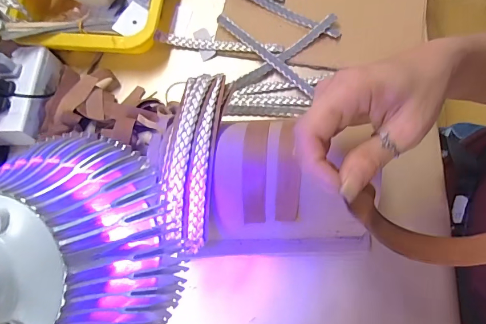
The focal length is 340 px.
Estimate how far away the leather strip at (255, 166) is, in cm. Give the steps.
Opposite edges: (257, 121), (252, 223)
Real span ≈ 9.2 cm
Span in the image = √((257 − 252)² + (223 − 121)²) = 102 px
Depth = focal length × real span / span in the image = 340 × 9.2 / 102 = 30.7 cm
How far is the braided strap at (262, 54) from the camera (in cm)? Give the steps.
Opposite edges: (218, 15), (313, 94)
Real span ≈ 15.9 cm
Span in the image = √((313 − 218)² + (94 − 15)²) = 124 px
Depth = focal length × real span / span in the image = 340 × 15.9 / 124 = 43.6 cm
